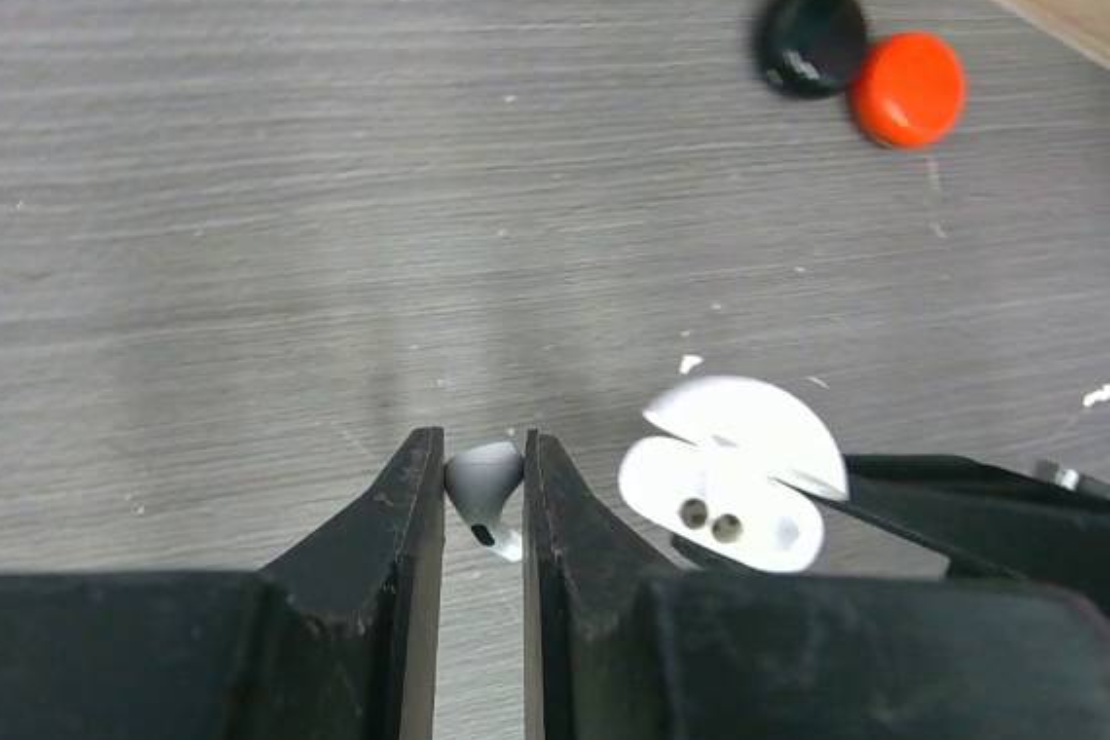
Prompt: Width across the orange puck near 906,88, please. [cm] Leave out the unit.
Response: 5.1

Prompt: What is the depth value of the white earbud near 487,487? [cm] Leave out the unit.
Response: 14.7

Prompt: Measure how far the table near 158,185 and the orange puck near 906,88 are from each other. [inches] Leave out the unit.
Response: 12.0

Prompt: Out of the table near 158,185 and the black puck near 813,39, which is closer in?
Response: table

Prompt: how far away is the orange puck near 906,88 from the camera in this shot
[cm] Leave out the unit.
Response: 32.3

